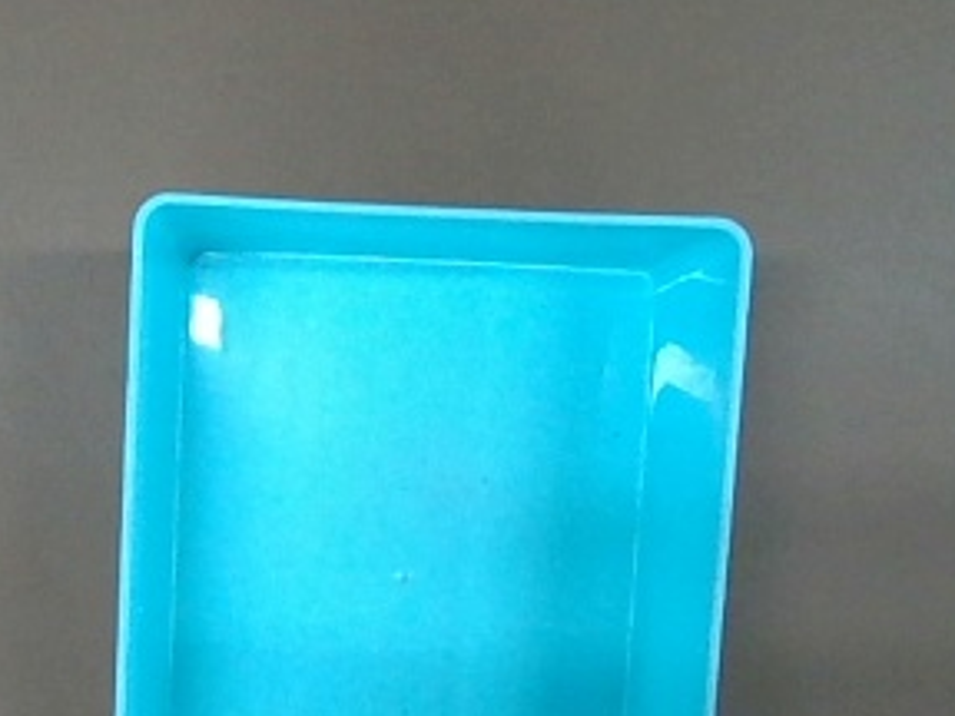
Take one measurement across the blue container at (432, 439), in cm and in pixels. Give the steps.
Physical size ≈ 24.5 cm
Edges: (125, 587), (721, 612)
Size in the image = √((721 - 125)² + (612 - 587)²) = 597 px
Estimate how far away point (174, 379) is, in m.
0.59
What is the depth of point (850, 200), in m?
0.60
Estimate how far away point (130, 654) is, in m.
0.53
